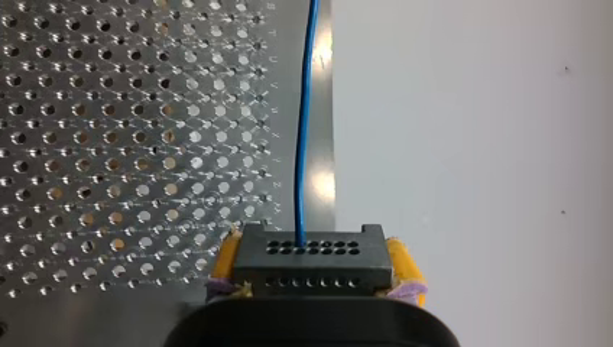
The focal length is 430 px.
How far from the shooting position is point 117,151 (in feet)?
1.063

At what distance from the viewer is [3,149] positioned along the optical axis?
1.008 ft

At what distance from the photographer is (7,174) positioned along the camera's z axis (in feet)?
1.008

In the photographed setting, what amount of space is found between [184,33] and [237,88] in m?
0.056

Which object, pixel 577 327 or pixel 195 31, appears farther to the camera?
pixel 577 327

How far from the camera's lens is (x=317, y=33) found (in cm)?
35.6

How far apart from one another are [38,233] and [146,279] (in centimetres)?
8.3

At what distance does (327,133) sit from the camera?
1.191 feet

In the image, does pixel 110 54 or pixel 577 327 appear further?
pixel 577 327

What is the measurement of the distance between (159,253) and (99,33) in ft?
0.550

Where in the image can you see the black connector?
[314, 259]

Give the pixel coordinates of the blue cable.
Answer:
[304, 130]

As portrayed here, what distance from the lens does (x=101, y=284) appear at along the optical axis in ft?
1.080

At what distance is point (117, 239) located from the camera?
1.077ft

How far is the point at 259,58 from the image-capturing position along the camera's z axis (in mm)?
345

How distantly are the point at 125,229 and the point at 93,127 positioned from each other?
7.8 cm

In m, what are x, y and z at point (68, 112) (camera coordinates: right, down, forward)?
(-0.172, -0.053, 0.314)

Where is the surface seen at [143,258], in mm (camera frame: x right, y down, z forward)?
(-126, 55, 333)

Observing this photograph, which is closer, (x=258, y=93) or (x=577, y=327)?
(x=258, y=93)
